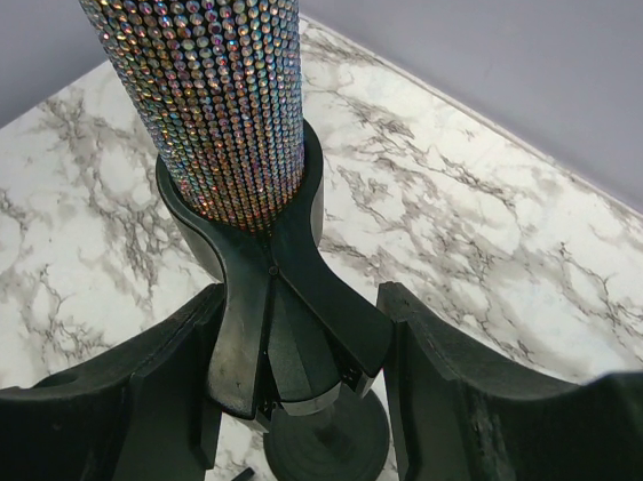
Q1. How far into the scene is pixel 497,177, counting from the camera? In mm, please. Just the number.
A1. 508

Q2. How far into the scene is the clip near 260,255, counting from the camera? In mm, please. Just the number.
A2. 119

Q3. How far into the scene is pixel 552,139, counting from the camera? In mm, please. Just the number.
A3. 508

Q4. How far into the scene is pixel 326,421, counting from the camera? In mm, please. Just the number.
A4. 387

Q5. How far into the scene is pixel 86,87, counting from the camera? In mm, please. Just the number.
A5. 641

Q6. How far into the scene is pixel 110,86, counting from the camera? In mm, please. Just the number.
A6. 638

